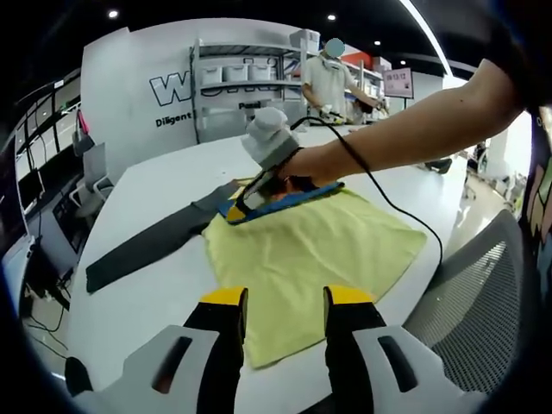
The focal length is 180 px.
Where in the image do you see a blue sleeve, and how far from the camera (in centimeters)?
(290,200), 39.7 centimeters

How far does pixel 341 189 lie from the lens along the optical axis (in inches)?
17.19

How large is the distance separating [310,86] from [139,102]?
219.7 centimetres

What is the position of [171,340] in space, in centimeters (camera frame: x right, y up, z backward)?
(-4.4, -5.3, -4.8)

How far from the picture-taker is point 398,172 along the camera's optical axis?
566 millimetres

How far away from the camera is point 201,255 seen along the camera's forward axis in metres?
0.27

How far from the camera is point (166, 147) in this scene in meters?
2.15

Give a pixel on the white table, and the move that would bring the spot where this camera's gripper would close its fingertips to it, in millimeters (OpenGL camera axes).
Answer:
[147,189], offset (-453, 109, -379)

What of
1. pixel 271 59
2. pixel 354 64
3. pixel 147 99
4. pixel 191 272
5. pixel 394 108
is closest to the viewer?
pixel 191 272

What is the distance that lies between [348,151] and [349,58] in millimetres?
4717

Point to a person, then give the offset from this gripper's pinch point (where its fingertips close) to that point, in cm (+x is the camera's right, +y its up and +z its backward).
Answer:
(327, 78), offset (39.8, 113.6, -111.1)

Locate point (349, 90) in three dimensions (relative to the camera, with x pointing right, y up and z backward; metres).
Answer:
(0.641, 1.078, -1.361)

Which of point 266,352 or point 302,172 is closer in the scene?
point 266,352

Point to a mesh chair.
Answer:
[482,292]

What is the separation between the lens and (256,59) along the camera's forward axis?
2.23m

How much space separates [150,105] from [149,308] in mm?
2680

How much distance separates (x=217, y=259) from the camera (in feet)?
0.87

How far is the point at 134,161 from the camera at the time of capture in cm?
190.2

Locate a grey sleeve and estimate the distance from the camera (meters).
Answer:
(143, 247), 0.277 meters

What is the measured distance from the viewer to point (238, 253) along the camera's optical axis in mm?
278

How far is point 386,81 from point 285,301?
2.56 meters

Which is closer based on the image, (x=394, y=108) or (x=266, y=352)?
(x=266, y=352)
